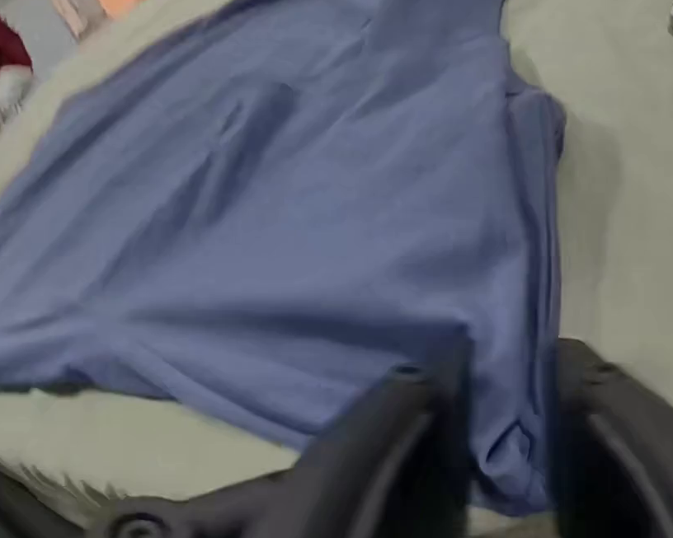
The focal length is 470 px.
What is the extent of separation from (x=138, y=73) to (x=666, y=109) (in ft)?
1.705

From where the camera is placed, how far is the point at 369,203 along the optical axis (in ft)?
0.508

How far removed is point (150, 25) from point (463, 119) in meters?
0.754

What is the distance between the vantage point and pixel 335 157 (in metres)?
0.205

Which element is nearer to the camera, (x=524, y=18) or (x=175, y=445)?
(x=175, y=445)

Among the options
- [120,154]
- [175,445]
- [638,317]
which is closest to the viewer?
[638,317]

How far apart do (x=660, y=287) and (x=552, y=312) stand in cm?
3.2

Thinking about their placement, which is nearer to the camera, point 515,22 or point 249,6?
point 515,22

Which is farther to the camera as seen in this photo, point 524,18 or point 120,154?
point 120,154

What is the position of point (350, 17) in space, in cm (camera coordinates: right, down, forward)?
(0.2, -17.0, 29.5)

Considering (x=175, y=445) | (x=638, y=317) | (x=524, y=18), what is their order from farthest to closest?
(x=524, y=18) > (x=175, y=445) > (x=638, y=317)

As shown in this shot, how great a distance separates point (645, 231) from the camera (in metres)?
0.114

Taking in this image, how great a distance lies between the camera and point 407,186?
150 mm

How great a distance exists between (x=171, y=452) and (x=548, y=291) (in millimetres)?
148

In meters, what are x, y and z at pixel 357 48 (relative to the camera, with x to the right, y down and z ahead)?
(0.007, -0.128, 0.257)

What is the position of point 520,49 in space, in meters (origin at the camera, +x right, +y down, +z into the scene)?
(0.083, -0.103, 0.190)

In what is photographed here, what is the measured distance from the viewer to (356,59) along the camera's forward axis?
9.76 inches

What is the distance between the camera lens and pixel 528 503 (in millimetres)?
91

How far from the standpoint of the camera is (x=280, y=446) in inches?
5.32

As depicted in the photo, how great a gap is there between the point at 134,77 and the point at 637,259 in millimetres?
528

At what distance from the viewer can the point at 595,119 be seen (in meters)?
0.144

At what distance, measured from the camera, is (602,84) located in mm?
151

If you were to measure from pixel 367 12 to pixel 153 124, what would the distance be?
0.190 meters
